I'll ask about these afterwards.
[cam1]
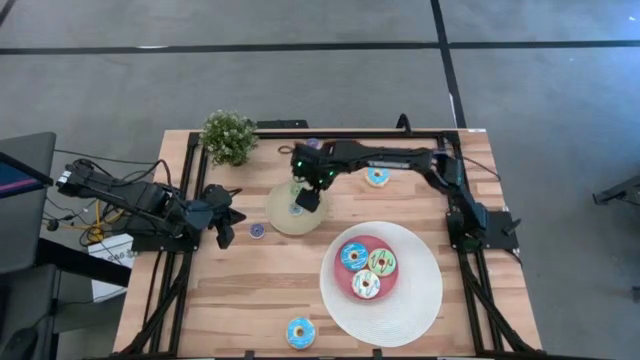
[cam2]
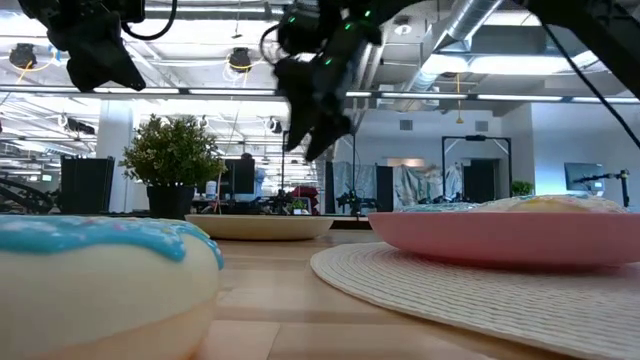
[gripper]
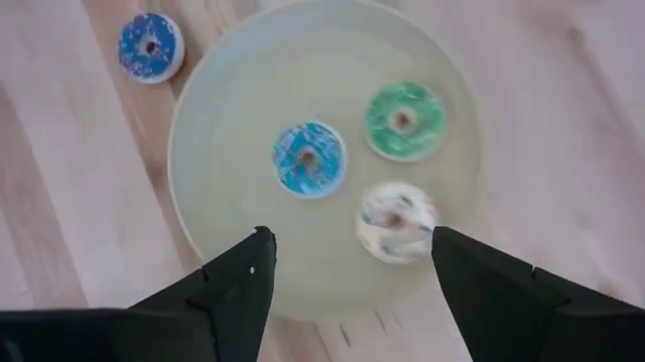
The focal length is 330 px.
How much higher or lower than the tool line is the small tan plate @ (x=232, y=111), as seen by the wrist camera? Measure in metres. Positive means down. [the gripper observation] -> -0.023
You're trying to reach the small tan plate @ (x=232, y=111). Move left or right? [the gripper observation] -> left
